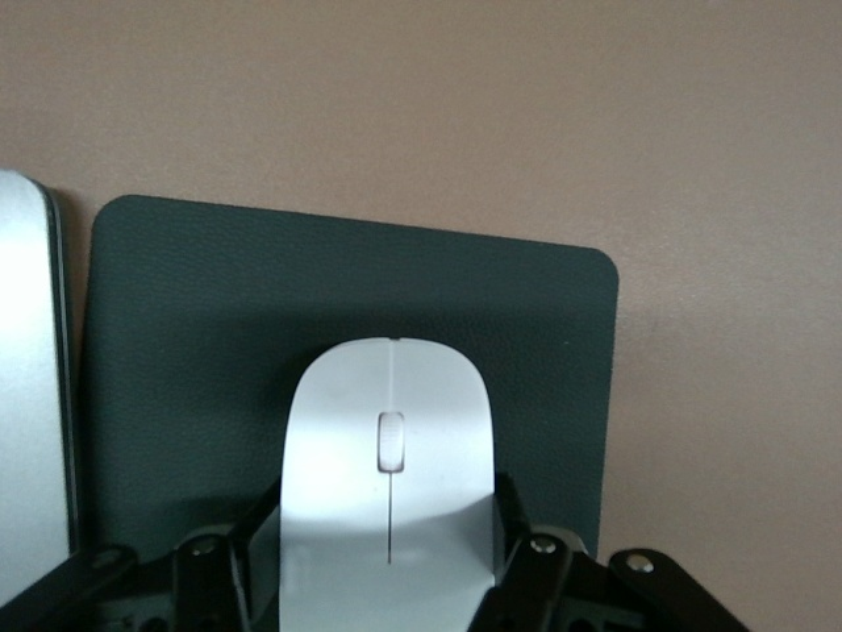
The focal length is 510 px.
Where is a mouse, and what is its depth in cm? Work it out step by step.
Location: (387, 470)
Endpoints: (282, 484), (494, 484)
Span in pixels = 494 − 282 = 212 px
Actual span ≈ 5.4 cm
Depth = focal length × actual span ÷ span in pixels = 510 × 5.4 ÷ 212 = 13.0 cm
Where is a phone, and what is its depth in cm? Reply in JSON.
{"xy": [40, 507], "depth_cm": 13.4}
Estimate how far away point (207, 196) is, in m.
0.15
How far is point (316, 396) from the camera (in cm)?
13.2
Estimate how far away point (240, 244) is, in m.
0.15
